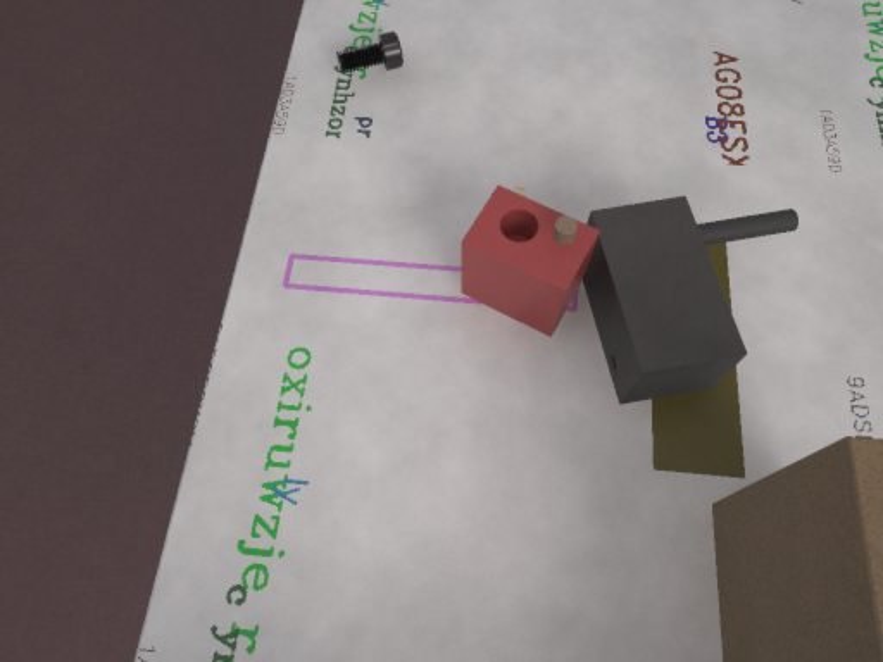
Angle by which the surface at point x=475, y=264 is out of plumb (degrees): 0°
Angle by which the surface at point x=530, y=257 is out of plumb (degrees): 90°
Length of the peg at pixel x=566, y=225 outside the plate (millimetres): 10 millimetres
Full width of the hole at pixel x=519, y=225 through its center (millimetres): 21 millimetres
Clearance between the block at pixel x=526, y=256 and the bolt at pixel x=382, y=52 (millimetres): 155 millimetres
